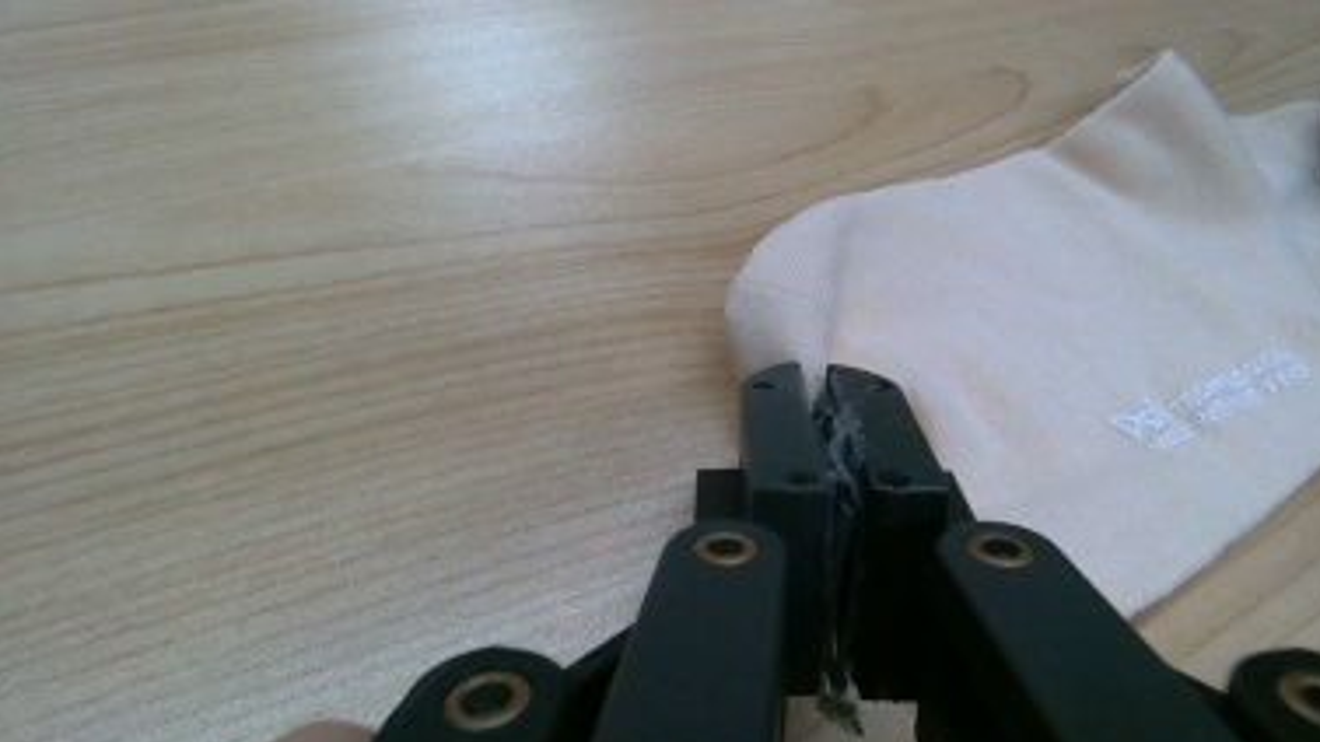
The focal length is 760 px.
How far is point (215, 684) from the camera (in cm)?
8.8
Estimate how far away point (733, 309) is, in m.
0.109
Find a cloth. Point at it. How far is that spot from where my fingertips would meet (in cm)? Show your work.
Where the fingertips would meet: pixel (803, 470), depth: about 11.4 cm
Cloth: pixel (1150, 323), depth: about 14.0 cm
Ahead = object depth - fingertip depth = 14.0 - 11.4 = 2.6 cm
Right of the fingertips: about 6.7 cm
Down from the fingertips: about -2.5 cm
Straight-line distance = sqrt(ahead^2 + right^2 + down^2) = sqrt(2.6^2 + 6.7^2 + (-2.5)^2) = 7.6 cm
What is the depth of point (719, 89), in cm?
15.8
